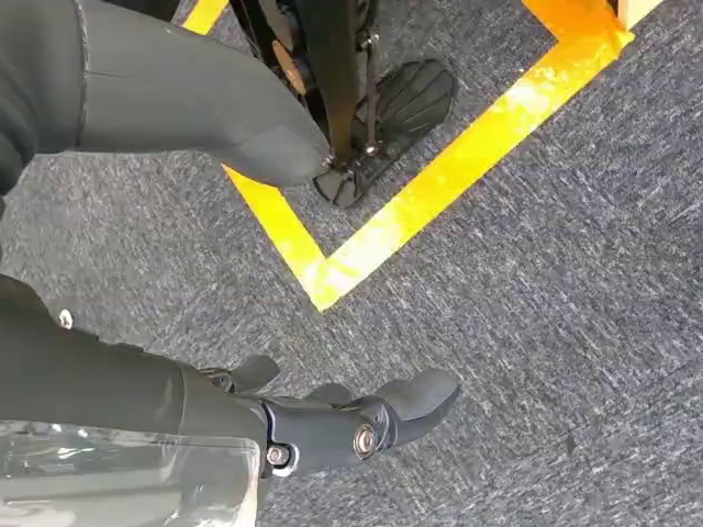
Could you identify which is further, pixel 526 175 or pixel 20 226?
pixel 20 226

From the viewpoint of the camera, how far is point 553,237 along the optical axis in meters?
0.58

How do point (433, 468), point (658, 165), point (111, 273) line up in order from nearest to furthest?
point (658, 165)
point (433, 468)
point (111, 273)

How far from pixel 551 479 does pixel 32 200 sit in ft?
3.94

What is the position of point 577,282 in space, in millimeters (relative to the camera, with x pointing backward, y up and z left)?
(-573, -23, -266)

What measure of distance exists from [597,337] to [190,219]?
2.206ft

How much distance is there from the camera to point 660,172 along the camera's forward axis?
53.4cm

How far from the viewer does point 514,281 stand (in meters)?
0.60

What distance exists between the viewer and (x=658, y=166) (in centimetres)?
53.5

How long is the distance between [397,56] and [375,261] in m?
0.29

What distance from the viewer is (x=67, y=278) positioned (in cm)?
102.5

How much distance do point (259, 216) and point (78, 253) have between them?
0.50m

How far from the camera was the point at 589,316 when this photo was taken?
56.8cm

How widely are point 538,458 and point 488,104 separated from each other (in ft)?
1.47

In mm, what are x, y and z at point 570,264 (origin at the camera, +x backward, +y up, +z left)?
(-576, -1, -260)

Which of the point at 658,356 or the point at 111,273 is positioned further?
the point at 111,273

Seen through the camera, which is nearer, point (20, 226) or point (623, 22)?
point (623, 22)

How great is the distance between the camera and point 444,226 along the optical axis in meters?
0.65

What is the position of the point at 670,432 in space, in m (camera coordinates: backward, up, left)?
(-0.532, -0.185, -0.349)

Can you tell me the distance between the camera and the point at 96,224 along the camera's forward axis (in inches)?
38.67

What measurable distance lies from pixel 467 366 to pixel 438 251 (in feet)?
0.51

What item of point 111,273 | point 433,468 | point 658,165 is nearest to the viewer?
point 658,165

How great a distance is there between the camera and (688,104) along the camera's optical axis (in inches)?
20.53
